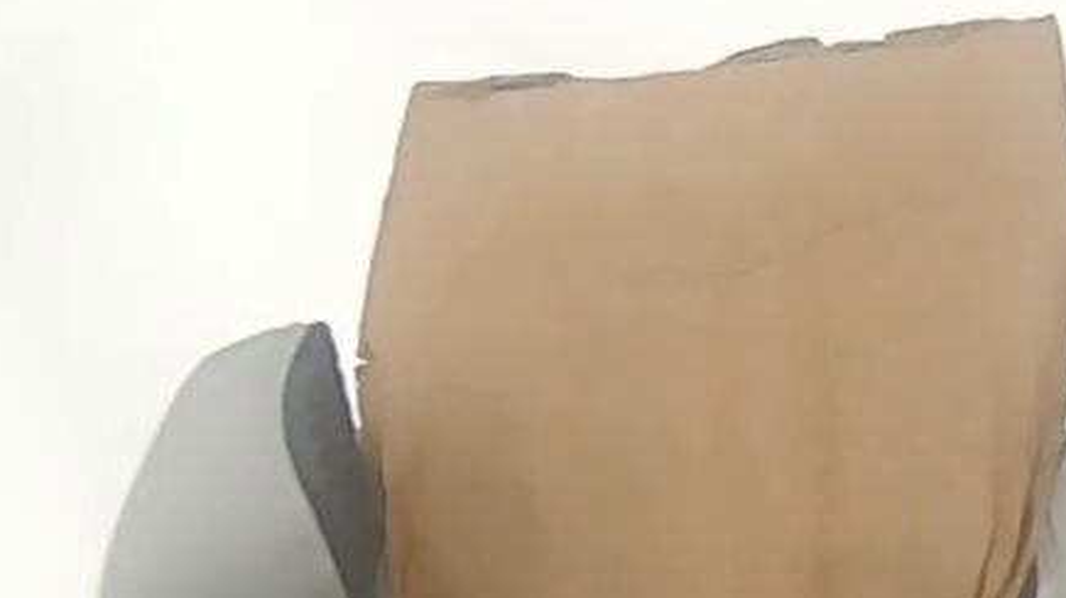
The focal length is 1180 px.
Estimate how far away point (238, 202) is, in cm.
28.2
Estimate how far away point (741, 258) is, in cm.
12.7
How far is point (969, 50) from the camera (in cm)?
13.2
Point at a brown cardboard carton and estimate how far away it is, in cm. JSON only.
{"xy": [716, 361], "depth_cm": 12.2}
